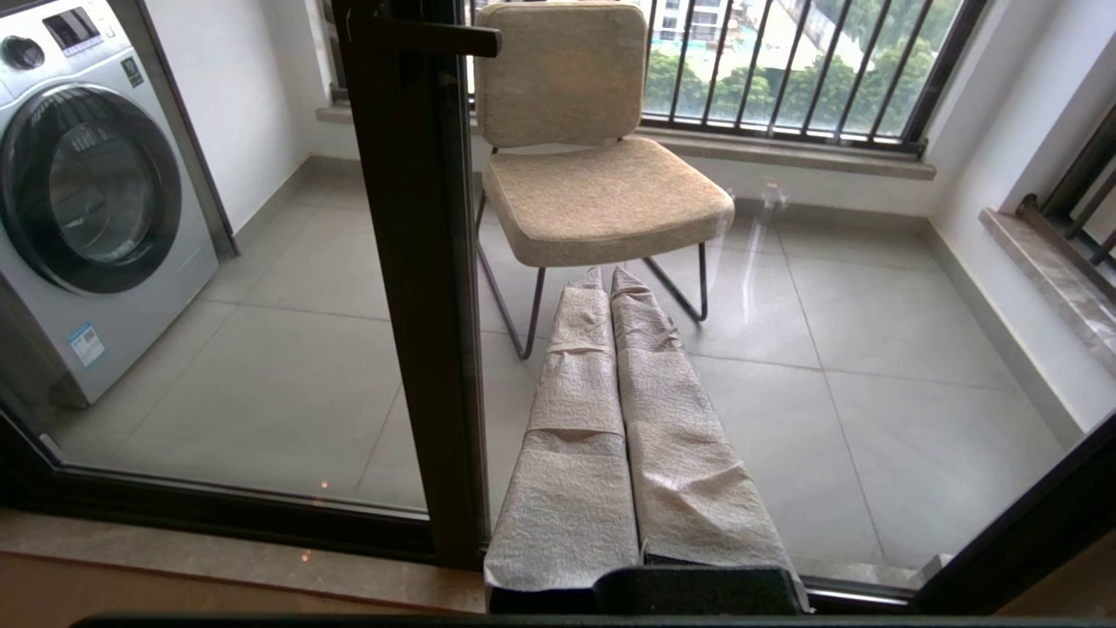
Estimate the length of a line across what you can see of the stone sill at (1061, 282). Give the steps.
True size ≈ 11.3 cm
Endpoints: (1044, 297), (1077, 270)
Size in pixels = √((1077 - 1044)² + (297 - 270)²) = 43 px
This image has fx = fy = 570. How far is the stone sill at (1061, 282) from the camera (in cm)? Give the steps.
Depth = focal length · true size / size in pixels = 570 · 11.3 / 43 = 149.8 cm
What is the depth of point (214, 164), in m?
1.725
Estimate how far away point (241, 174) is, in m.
1.867
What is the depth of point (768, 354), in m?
1.686
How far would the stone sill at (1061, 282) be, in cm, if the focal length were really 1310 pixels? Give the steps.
Depth = focal length · true size / size in pixels = 1310 · 11.3 / 43 = 344.3 cm
